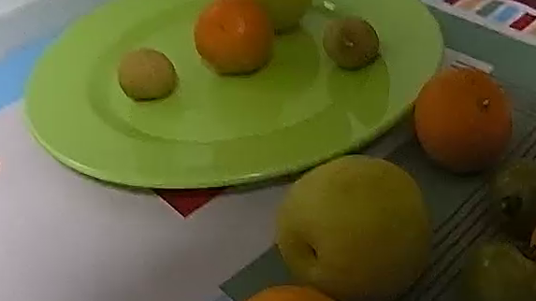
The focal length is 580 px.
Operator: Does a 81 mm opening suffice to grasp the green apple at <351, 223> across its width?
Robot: yep
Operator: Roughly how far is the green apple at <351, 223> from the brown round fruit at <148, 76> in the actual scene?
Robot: around 155 mm
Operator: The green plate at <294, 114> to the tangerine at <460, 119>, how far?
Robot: around 84 mm
